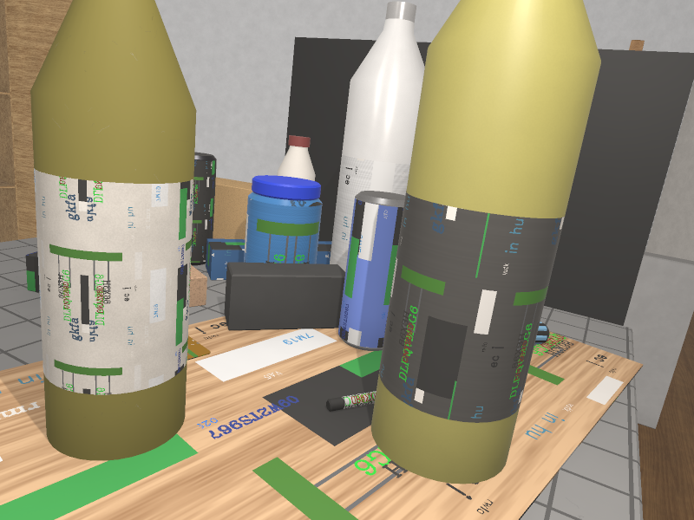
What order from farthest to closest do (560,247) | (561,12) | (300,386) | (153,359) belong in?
1. (560,247)
2. (300,386)
3. (153,359)
4. (561,12)

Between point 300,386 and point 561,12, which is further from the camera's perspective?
point 300,386

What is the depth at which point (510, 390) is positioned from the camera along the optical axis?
0.276 meters

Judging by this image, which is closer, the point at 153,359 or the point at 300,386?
the point at 153,359

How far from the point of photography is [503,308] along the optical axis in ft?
0.841

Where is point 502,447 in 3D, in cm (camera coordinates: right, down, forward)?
(9.0, 10.9, 29.0)

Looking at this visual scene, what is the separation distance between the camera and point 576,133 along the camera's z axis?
0.244m

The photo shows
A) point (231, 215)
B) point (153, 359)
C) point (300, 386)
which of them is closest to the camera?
point (153, 359)

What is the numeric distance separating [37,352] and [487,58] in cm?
36.6

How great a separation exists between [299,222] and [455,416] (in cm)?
27.7

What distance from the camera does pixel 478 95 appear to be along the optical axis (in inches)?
9.21

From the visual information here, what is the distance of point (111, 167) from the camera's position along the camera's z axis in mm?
228

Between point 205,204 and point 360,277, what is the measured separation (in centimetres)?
26.8

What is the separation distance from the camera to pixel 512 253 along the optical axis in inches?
9.77

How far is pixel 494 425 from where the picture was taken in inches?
10.95

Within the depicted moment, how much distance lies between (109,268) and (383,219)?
0.719 ft

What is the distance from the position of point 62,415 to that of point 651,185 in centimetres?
85.0

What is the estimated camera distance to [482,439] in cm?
27.8

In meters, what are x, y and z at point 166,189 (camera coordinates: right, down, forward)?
(-0.089, -0.035, 0.246)

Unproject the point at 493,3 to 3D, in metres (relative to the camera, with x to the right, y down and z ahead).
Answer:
(0.068, -0.120, 0.233)

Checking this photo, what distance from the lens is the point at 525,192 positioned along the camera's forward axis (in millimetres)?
240

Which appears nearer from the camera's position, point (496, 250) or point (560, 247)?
point (496, 250)

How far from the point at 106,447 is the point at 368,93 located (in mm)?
385
